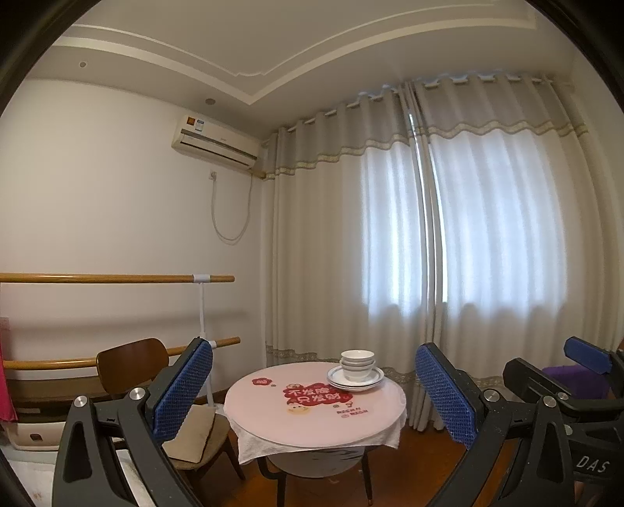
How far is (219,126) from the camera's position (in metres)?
2.156

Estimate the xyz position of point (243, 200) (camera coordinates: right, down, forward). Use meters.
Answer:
(-0.715, -0.814, 2.544)

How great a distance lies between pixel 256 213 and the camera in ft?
8.812

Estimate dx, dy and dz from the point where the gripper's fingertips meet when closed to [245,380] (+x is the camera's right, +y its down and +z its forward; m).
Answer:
(-0.245, 0.360, 0.737)

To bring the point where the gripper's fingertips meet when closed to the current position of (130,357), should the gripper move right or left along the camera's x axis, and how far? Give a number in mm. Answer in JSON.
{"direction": "left", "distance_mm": 814}

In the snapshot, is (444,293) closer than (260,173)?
Yes

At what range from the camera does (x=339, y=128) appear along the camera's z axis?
2.067 metres

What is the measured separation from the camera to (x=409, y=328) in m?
1.566

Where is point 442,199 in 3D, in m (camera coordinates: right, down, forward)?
(0.890, -0.517, 1.477)

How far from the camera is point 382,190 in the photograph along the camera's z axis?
1781 millimetres

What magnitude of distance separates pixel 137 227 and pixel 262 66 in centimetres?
175.5

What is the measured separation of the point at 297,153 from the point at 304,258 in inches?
44.10

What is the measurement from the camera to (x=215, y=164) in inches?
88.49

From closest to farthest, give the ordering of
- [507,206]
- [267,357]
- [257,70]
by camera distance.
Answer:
[507,206]
[257,70]
[267,357]

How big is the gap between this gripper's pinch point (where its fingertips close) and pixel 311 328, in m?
2.024

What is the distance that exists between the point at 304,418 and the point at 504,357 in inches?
53.70

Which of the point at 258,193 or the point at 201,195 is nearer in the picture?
the point at 201,195

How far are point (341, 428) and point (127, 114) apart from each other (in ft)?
8.534

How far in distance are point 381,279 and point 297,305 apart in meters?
0.808

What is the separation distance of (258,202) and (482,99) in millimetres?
2494

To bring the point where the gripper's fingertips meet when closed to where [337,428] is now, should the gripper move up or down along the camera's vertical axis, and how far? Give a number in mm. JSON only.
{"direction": "down", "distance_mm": 357}

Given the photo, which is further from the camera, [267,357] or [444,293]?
[267,357]

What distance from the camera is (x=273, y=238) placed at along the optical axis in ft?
8.024

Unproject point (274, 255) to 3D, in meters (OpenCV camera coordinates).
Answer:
(-0.352, -0.199, 2.421)

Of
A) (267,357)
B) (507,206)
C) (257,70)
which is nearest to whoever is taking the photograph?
(507,206)

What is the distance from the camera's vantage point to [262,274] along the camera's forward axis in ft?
8.691

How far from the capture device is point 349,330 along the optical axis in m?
1.895
